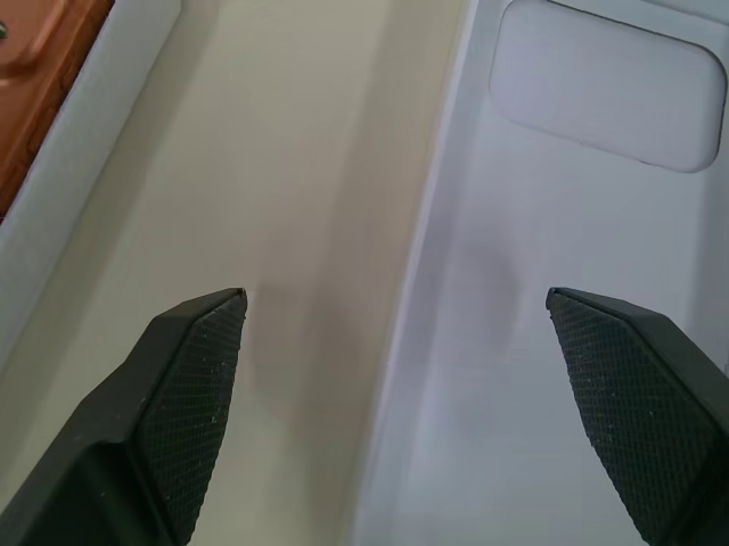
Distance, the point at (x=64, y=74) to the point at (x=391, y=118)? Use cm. 7.9
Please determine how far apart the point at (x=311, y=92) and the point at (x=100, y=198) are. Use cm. 6.3
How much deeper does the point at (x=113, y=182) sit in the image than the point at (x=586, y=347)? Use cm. 3.0
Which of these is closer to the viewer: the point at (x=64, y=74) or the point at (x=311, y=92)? point at (x=64, y=74)
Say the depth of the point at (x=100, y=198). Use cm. 11.5
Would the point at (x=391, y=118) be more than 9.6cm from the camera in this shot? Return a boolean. True
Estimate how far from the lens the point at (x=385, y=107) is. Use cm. 12.5
